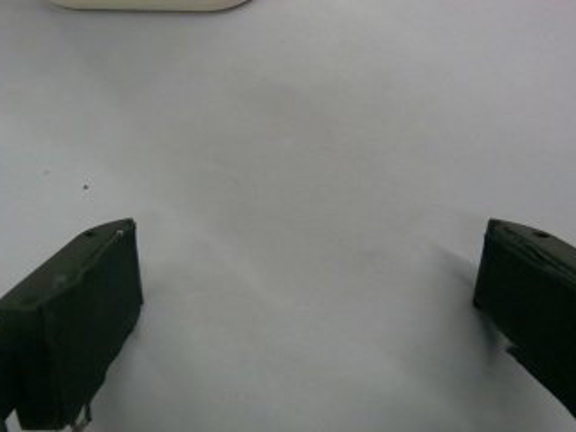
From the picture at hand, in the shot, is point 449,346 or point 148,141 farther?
point 148,141

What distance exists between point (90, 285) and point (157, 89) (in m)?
0.09

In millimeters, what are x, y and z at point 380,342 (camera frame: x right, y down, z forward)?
(23, 31, 97)

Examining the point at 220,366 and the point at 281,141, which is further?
the point at 281,141

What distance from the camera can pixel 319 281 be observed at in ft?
0.34

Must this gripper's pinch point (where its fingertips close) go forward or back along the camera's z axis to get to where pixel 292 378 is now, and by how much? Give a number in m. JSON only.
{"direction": "back", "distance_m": 0.020}

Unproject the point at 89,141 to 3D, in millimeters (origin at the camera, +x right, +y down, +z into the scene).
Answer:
(-63, -24, 121)

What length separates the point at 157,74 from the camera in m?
0.14

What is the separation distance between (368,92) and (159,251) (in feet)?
0.28

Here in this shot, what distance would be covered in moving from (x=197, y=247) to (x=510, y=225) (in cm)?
7.5

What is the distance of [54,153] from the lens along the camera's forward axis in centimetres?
11.9

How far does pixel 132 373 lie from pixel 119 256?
0.03m

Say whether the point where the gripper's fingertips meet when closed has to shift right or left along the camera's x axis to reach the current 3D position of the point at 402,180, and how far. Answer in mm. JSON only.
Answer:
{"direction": "right", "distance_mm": 29}

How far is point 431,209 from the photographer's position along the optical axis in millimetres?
114

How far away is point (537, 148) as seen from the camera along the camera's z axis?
0.407 feet

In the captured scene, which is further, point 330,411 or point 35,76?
point 35,76

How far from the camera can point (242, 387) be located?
9.2 cm

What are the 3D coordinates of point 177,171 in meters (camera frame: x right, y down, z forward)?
(-0.034, -0.013, 0.117)

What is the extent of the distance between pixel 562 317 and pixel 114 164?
116 millimetres

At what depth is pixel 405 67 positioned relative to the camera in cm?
13.8

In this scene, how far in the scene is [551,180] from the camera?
119 millimetres

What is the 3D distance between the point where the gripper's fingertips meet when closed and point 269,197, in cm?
1.6

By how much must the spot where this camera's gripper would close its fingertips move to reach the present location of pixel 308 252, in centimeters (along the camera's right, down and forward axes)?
(0.1, 0.4, -0.6)

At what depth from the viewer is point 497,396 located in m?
0.09

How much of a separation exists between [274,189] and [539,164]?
0.266ft
